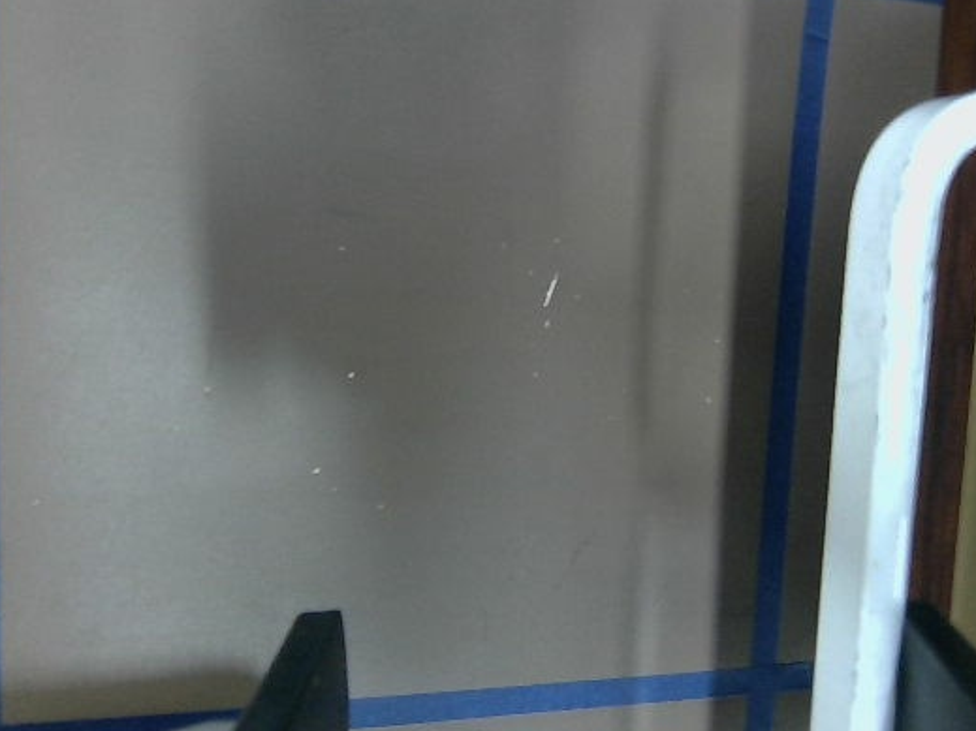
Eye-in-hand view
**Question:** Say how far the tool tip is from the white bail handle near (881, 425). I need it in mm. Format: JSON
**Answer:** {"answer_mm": 61}

